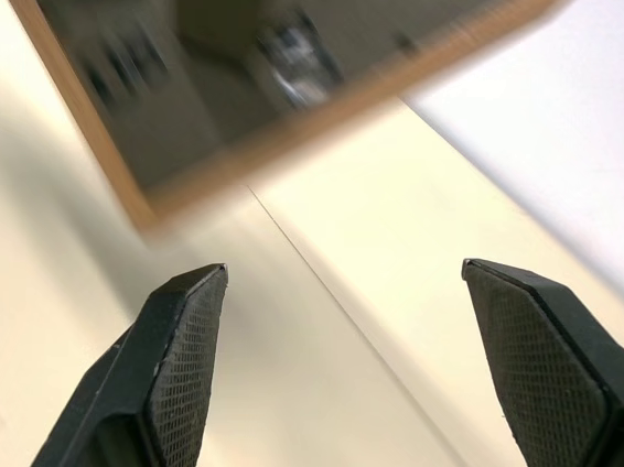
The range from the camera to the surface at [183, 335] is 72 mm.
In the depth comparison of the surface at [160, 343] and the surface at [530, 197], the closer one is the surface at [160, 343].
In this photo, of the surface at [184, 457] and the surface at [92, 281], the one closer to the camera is the surface at [184, 457].
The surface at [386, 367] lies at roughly 315 mm from the camera.
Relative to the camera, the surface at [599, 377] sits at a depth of 61 mm.
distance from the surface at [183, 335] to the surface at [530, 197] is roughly 588 mm
